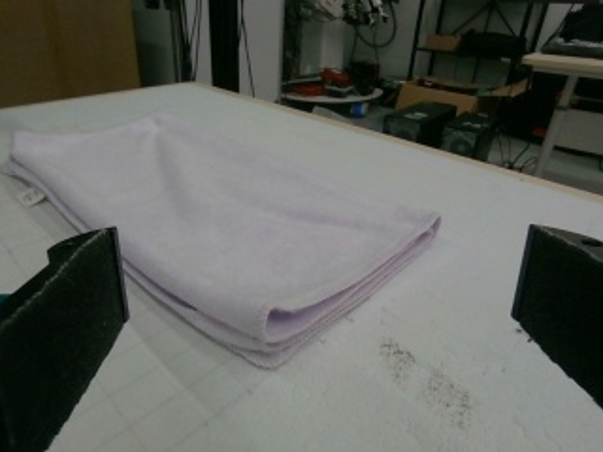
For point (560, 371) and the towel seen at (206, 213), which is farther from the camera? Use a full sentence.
Between point (560, 371) and the towel seen at (206, 213), the more distant from the lens is the towel seen at (206, 213).
